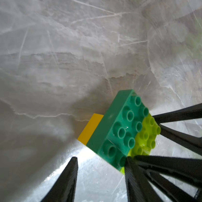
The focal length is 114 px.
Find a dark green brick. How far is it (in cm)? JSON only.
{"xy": [121, 129], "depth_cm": 9.8}
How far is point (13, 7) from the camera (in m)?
0.088
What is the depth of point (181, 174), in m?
0.075
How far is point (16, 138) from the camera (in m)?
0.090
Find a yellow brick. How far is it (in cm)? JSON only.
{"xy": [90, 129], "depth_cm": 11.4}
